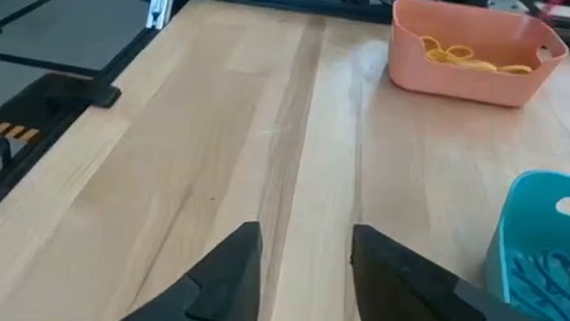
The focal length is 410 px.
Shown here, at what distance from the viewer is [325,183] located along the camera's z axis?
29.9 centimetres

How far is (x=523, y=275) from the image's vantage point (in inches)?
9.56

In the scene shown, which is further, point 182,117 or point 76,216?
point 182,117

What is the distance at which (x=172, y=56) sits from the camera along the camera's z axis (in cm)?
42.1

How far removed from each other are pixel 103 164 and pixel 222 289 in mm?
253

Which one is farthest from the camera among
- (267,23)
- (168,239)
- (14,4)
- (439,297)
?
(14,4)

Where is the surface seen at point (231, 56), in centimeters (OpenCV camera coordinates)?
(-5.7, -10.9, 43.4)

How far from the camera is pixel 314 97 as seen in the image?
388mm

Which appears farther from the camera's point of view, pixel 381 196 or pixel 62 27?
pixel 62 27

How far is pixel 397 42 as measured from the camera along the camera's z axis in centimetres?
39.4

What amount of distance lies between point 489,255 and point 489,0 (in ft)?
1.28

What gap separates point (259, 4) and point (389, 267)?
52.6cm

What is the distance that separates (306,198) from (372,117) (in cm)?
12.6

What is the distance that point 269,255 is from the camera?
24.5 cm

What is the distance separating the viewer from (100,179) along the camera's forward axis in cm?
27.8

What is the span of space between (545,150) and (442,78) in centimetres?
10.7

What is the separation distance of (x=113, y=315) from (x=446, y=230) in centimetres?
21.0

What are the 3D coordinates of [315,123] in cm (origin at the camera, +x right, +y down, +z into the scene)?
(2.5, -3.1, 35.5)

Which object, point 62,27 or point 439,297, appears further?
point 62,27

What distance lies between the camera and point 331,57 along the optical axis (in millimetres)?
455

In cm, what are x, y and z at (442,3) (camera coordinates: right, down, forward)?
(16.5, -16.6, 44.3)

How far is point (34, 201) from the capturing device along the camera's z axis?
0.844 feet

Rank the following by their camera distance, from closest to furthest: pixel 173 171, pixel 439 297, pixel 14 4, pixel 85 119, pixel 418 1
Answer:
1. pixel 439 297
2. pixel 173 171
3. pixel 85 119
4. pixel 418 1
5. pixel 14 4
